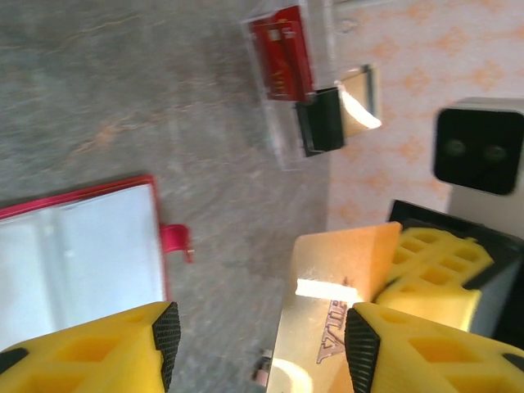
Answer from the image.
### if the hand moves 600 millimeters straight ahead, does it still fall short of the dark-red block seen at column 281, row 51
no

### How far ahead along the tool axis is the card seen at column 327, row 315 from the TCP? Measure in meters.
about 0.010 meters

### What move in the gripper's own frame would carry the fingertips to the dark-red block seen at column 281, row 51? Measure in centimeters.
1.8 centimeters to the right, 6.3 centimeters up and 30.1 centimeters forward

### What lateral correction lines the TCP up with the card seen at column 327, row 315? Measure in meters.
0.022 meters to the right

